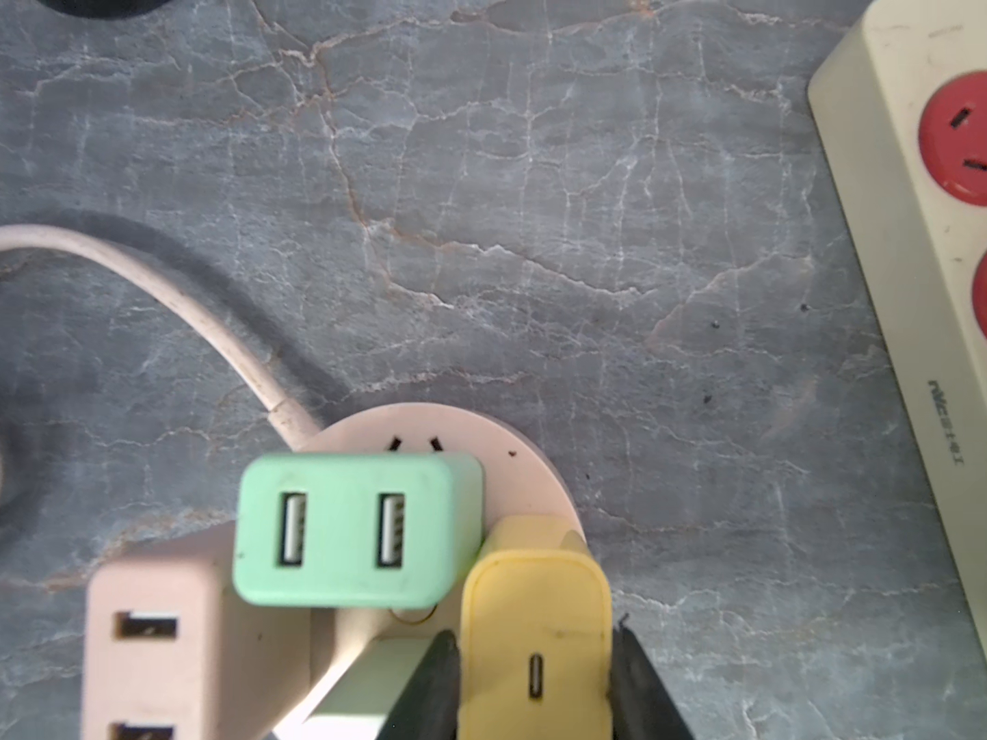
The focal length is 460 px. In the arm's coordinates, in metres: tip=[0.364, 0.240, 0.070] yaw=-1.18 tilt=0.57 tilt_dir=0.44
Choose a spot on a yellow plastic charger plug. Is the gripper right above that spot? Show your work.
Yellow plastic charger plug: pixel (535, 710)
Spot straight below the gripper: (531, 661)
Error right in the image ≈ 0.002 m
Error up in the image ≈ -0.001 m
Image right, in the arm's axes = (cos(yaw), sin(yaw)) = (cos(-1.18), sin(-1.18)) = (0.381, -0.925)
Image up, in the arm's axes = (-sin(yaw), cos(yaw)) = (0.925, 0.381)
Move = error right × image right + error up × image up = 0.002 × (0.381, -0.925) + (-0.001) × (0.925, 0.381) = (0.000, -0.002) m
Target = tip + move = (0.364, 0.240) + (0.000, -0.002) = (0.364, 0.238) m
Length of the move = √(0.000² + (-0.002)²) = 0.002 m
Lined up (within 0.02 m)? 0.002 < 0.02, so yes
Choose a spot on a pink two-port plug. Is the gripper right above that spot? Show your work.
Pink two-port plug: pixel (159, 669)
Spot straight below the gripper: (531, 661)
Error right in the image ≈ -0.067 m
Error up in the image ≈ 0.003 m
Image right, in the arm's axes = (cos(yaw), sin(yaw)) = (cos(-1.18), sin(-1.18)) = (0.381, -0.925)
Image up, in the arm's axes = (-sin(yaw), cos(yaw)) = (0.925, 0.381)
Move = error right × image right + error up × image up = -0.067 × (0.381, -0.925) + 0.003 × (0.925, 0.381) = (-0.023, 0.063) m
Target = tip + move = (0.364, 0.240) + (-0.023, 0.063) = (0.341, 0.303) m
Length of the move = √((-0.023)² + 0.063²) = 0.067 m
Lined up (within 0.02 m)? 0.067 ≥ 0.02, so no
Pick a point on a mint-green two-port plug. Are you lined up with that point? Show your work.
Mint-green two-port plug: pixel (355, 531)
Spot straight below the gripper: (531, 661)
Error right in the image ≈ -0.032 m
Error up in the image ≈ 0.026 m
Image right, in the arm's axes = (cos(yaw), sin(yaw)) = (cos(-1.18), sin(-1.18)) = (0.381, -0.925)
Image up, in the arm's axes = (-sin(yaw), cos(yaw)) = (0.925, 0.381)
Move = error right × image right + error up × image up = -0.032 × (0.381, -0.925) + 0.026 × (0.925, 0.381) = (0.012, 0.040) m
Target = tip + move = (0.364, 0.240) + (0.012, 0.040) = (0.376, 0.280) m
Length of the move = √(0.012² + 0.040²) = 0.042 m
Lined up (within 0.02 m)? 0.042 ≥ 0.02, so no
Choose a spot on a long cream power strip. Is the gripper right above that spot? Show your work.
Long cream power strip: pixel (949, 354)
Spot straight below the gripper: (531, 661)
Error right in the image ≈ 0.123 m
Error up in the image ≈ 0.067 m
Image right, in the arm's axes = (cos(yaw), sin(yaw)) = (cos(-1.18), sin(-1.18)) = (0.381, -0.925)
Image up, in the arm's axes = (-sin(yaw), cos(yaw)) = (0.925, 0.381)
Move = error right × image right + error up × image up = 0.123 × (0.381, -0.925) + 0.067 × (0.925, 0.381) = (0.109, -0.088) m
Target = tip + move = (0.364, 0.240) + (0.109, -0.088) = (0.473, 0.152) m
Length of the move = √(0.109² + (-0.088)²) = 0.140 m
Lined up (within 0.02 m)? 0.140 ≥ 0.02, so no
